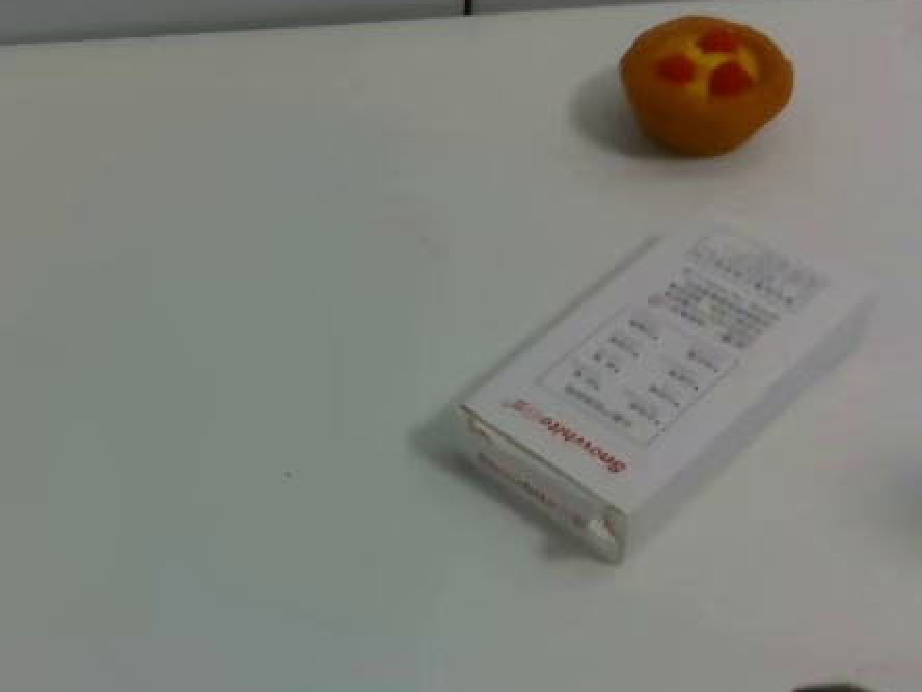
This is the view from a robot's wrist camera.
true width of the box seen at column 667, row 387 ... 3.2 in
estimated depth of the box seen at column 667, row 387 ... 18.0 in
